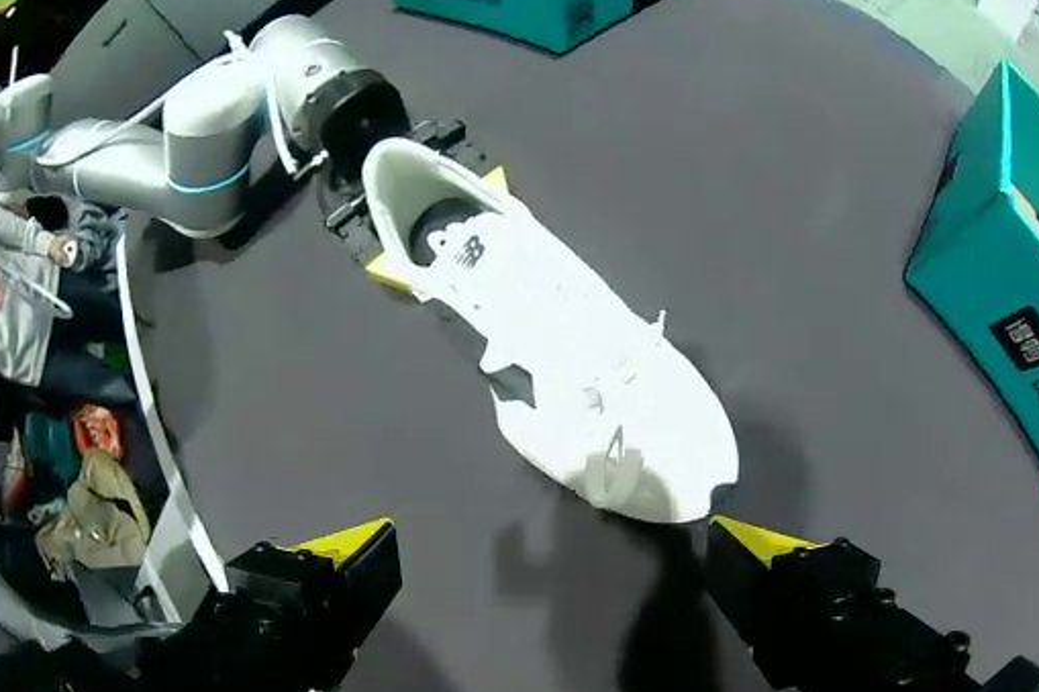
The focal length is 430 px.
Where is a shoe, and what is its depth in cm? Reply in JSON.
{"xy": [543, 331], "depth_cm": 21.3}
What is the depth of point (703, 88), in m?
0.33
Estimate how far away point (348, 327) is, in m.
0.33
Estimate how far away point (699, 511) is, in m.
0.21
